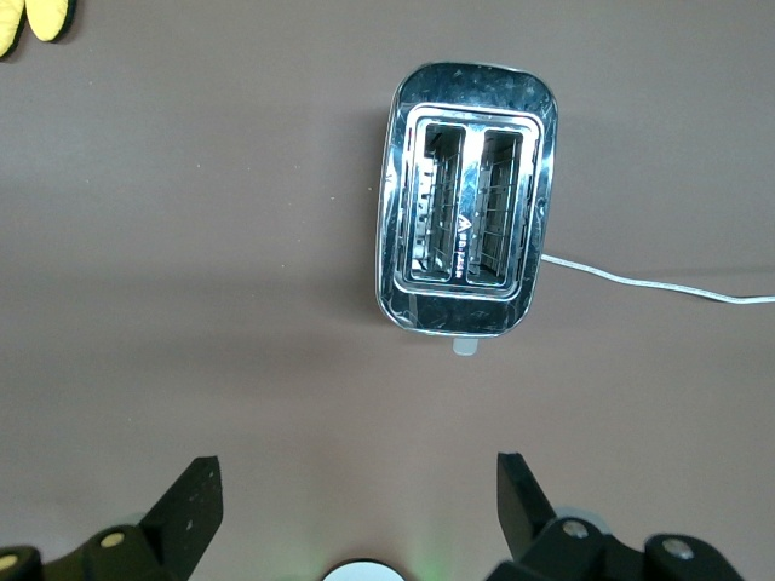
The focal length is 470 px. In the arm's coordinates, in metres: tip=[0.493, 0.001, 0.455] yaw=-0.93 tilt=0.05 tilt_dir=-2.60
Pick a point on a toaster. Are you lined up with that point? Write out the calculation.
Toaster: at (466, 231)
Going straight down, the gripper lands at: (377, 304)
Error right in the picture ≈ 0.084 m
Error up in the picture ≈ 0.067 m
Picture right, in the arm's axes = (cos(yaw), sin(yaw)) = (cos(-0.93), sin(-0.93)) = (0.598, -0.802)
Picture up, in the arm's axes = (-sin(yaw), cos(yaw)) = (0.802, 0.598)
Move = error right × picture right + error up × picture up = 0.084 × (0.598, -0.802) + 0.067 × (0.802, 0.598) = (0.104, -0.027) m
Goal = tip + move = (0.493, 0.001) + (0.104, -0.027) = (0.597, -0.026) m
Distance to move = √(0.104² + (-0.027)²) = 0.107 m
Lined up (within 0.02 m)? 0.107 ≥ 0.02, so no
